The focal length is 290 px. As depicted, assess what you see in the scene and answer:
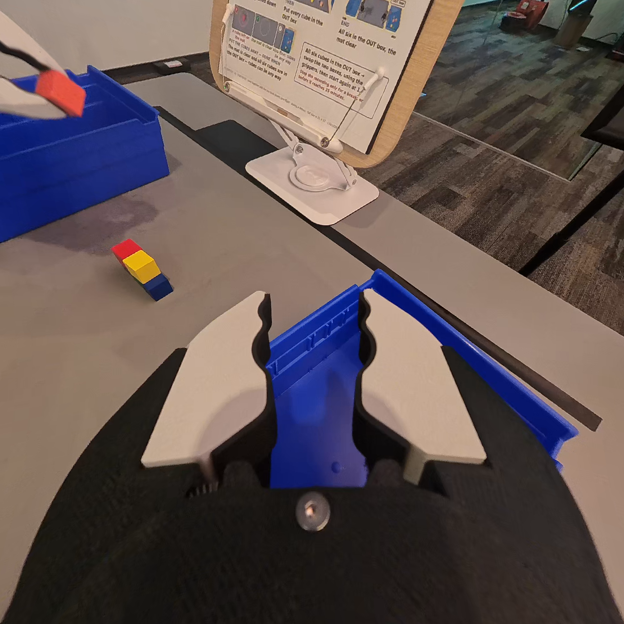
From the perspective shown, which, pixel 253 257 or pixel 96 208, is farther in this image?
pixel 96 208

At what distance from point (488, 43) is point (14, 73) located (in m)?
5.467

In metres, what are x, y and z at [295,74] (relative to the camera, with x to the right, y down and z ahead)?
(-0.019, -0.304, 0.366)

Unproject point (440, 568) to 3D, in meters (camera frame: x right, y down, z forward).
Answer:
(0.019, 0.039, 0.044)

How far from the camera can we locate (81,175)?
418 millimetres

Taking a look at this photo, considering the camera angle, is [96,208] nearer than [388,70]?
No

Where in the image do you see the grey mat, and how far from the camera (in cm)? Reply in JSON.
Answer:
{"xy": [65, 337], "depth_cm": 34.0}

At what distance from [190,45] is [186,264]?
3.331m

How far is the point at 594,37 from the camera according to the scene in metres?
4.306

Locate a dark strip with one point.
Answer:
(458, 322)

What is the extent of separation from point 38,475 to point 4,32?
377 millimetres

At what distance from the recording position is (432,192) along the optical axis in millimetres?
1828

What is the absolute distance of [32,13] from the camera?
6.169 ft

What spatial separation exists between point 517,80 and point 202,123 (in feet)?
14.092

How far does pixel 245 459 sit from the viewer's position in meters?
0.072

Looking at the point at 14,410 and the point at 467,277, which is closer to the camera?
the point at 14,410

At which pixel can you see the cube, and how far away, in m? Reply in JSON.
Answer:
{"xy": [61, 92], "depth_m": 0.269}

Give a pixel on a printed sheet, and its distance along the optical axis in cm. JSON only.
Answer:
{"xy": [319, 38], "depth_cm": 33.6}

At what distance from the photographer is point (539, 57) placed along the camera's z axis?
152.81 inches

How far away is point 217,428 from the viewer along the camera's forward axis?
6.9 cm

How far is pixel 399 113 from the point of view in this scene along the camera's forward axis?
0.318m

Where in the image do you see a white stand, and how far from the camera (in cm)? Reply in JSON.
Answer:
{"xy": [312, 184], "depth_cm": 52.7}
